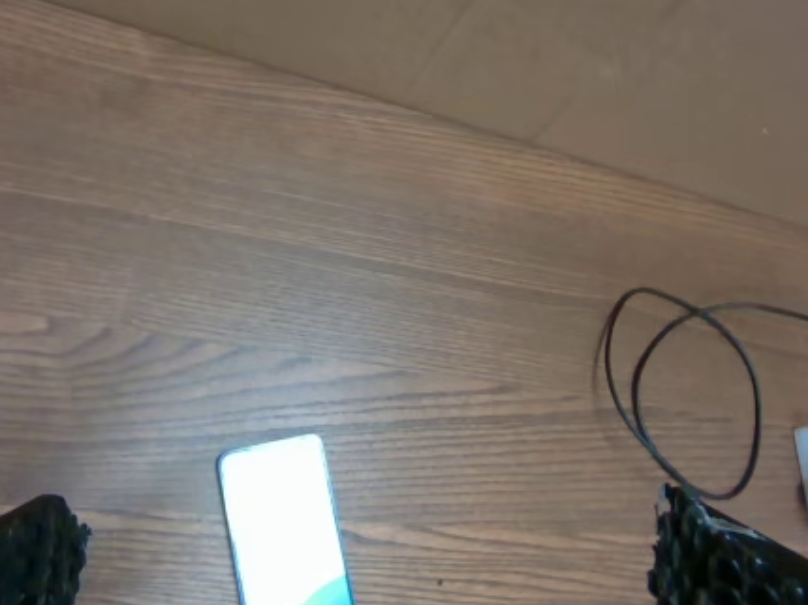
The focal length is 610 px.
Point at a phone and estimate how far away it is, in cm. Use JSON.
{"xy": [279, 496], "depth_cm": 42.9}
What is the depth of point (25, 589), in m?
0.082
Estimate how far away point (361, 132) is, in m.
0.553
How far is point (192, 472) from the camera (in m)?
0.420
